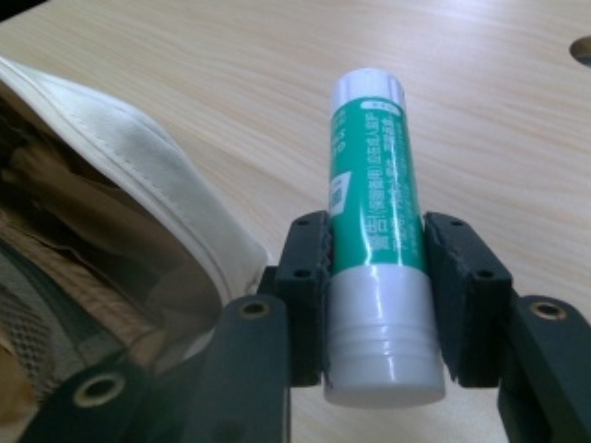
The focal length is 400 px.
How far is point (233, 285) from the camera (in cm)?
15.2
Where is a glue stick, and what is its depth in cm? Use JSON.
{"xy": [383, 371], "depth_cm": 7.6}
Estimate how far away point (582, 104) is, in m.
0.26
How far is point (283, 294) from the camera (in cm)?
7.4
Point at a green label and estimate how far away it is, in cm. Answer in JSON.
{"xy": [372, 207], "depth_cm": 9.7}
